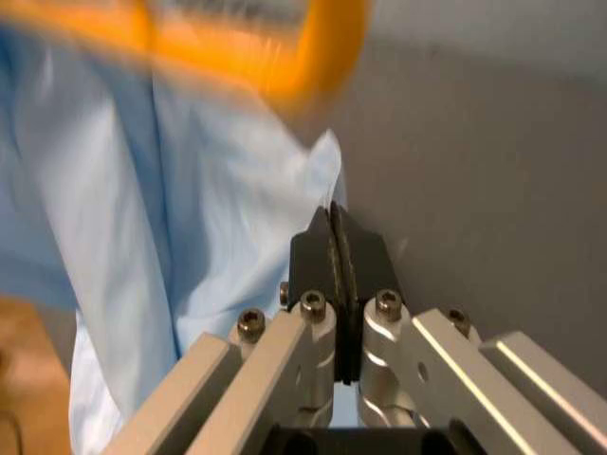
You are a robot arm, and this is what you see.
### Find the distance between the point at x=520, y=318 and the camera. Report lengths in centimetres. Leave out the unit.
23.4

